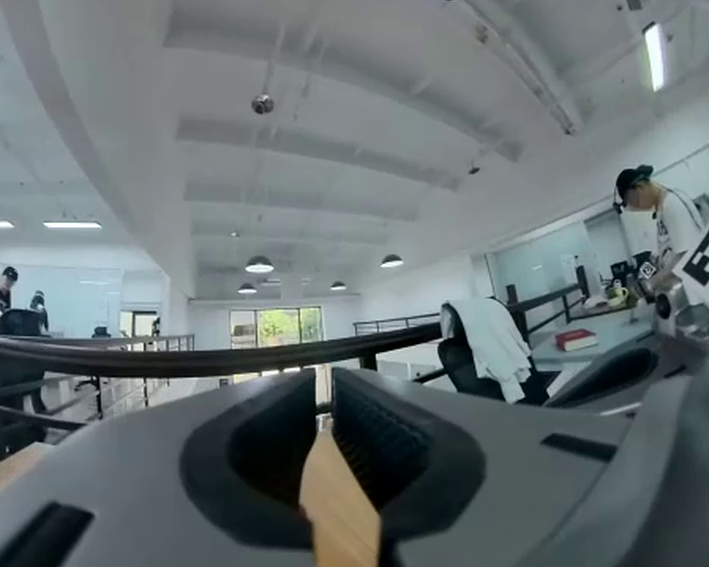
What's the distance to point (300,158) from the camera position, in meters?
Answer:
The depth is 3.265 m.
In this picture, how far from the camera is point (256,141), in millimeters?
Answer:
2767 mm.
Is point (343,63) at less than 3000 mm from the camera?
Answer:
Yes.
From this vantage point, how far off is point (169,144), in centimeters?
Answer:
The camera is 216.0 cm from point (169,144).
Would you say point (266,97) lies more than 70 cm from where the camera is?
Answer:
Yes.
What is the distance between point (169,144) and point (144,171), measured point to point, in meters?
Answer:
approx 0.812 m
